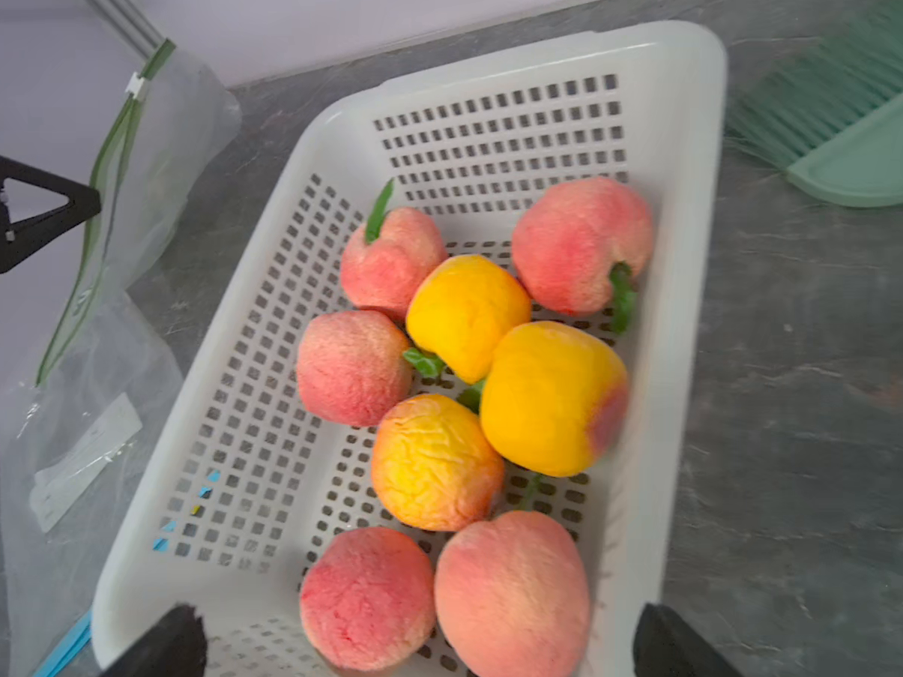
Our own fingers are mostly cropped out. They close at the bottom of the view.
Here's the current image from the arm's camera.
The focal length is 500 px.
(1) Is the white slotted basket seen at (x=697, y=227) on the gripper's right or left side?
a) right b) left
Solution: a
(2) How much more must the gripper move forward for its fingers to be level with the white slotted basket seen at (x=697, y=227)?
a) 13.2 cm b) 28.5 cm c) 42.0 cm d) 19.4 cm
Solution: a
(3) How far is the white slotted basket seen at (x=697, y=227) displaced vertically from the end effector's aim, in the end effector frame?
a) down: 4.1 cm b) up: 4.1 cm
Solution: b
